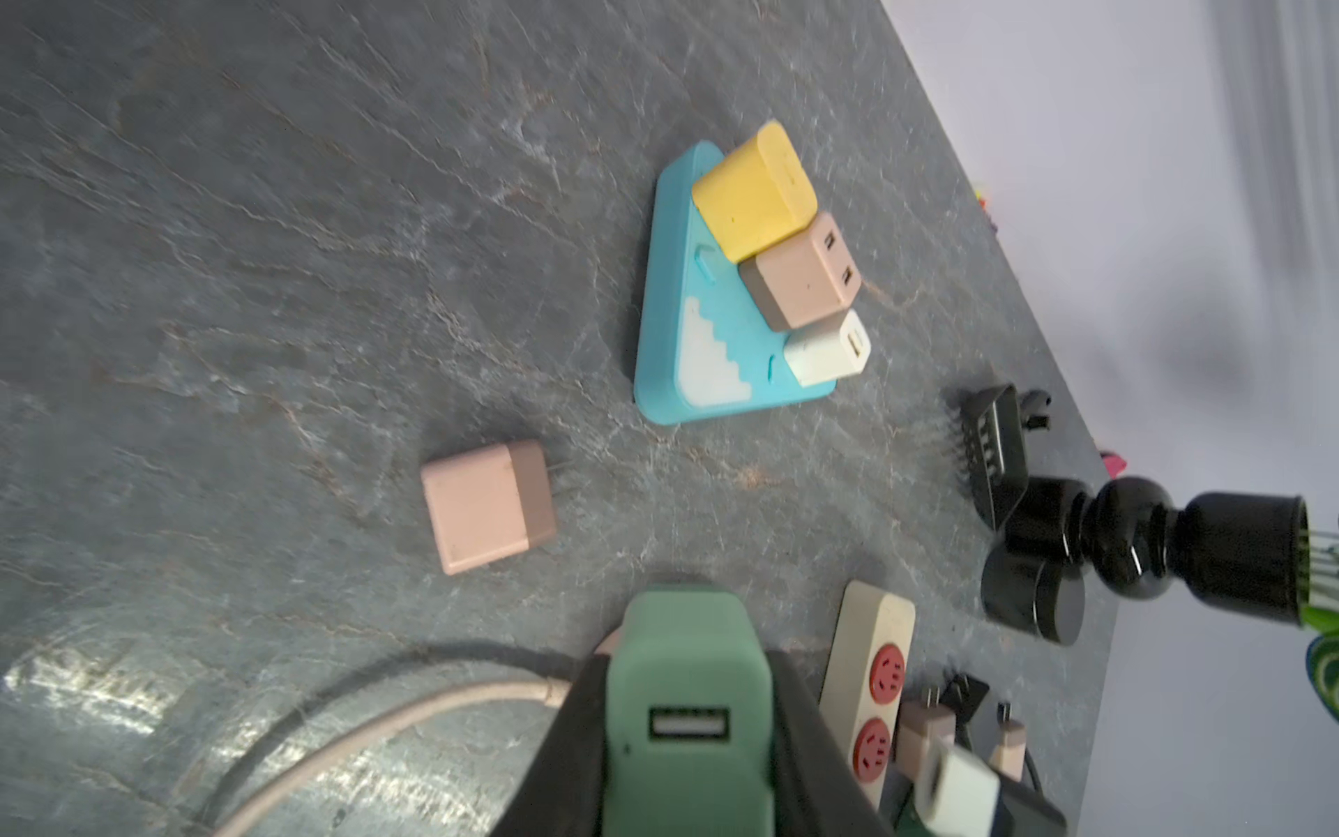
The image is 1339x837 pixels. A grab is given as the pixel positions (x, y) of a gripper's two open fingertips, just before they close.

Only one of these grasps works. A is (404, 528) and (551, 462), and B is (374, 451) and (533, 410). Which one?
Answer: A

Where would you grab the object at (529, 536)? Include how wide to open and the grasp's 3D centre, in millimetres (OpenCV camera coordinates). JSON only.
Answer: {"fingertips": [[396, 525], [559, 475]], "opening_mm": 67, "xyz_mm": [-81, 34, 201]}

